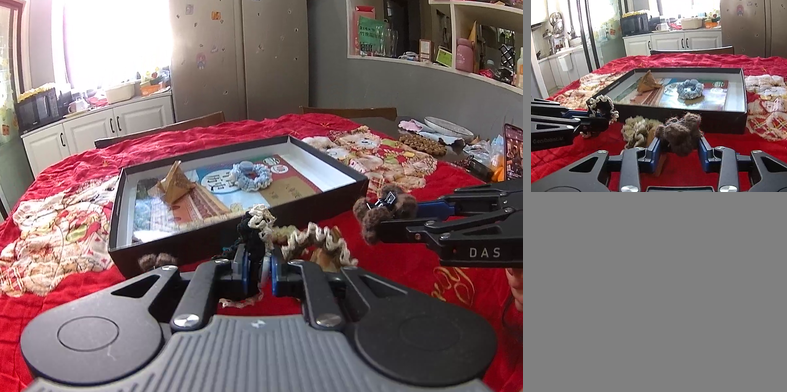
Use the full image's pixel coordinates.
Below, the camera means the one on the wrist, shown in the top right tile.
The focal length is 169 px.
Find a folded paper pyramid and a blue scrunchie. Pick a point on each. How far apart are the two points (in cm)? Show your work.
Folded paper pyramid: at (648, 85), depth: about 41.1 cm
Blue scrunchie: at (688, 89), depth: about 38.5 cm
Gap across the image: about 9.9 cm
Depth gap = 41.1 - 38.5 = 2.6 cm
Distance = sqrt(gap across the image^2 + depth gap^2) = sqrt(9.9^2 + 2.6^2) = 10.2 cm
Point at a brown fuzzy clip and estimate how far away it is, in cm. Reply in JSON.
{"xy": [681, 134], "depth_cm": 12.9}
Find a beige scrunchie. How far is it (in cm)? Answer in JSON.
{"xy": [635, 131], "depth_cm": 20.1}
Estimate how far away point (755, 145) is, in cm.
22.2
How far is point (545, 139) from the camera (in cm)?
11.2
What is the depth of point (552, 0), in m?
2.568
